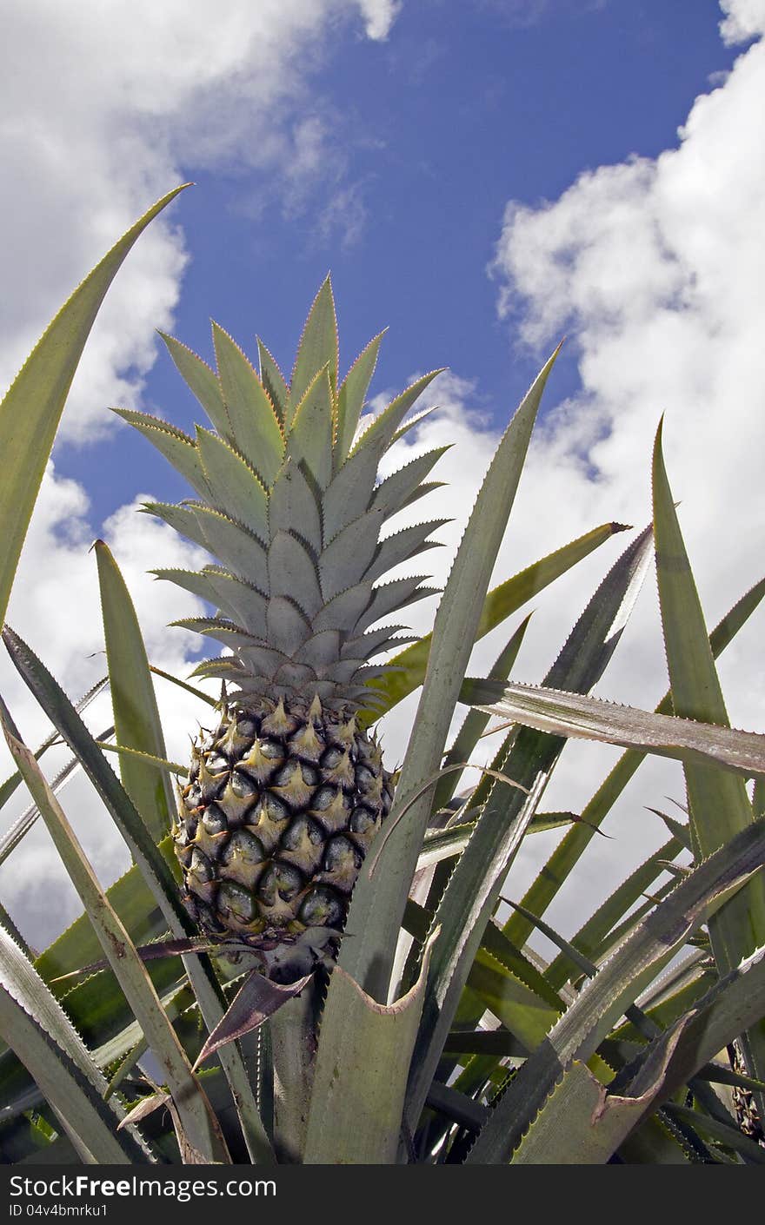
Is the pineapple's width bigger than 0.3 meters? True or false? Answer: false
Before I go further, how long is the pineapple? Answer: I make the pineapple about 0.381 meters.
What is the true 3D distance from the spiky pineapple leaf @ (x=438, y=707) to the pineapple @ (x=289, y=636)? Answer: They're about 0.157 meters apart.
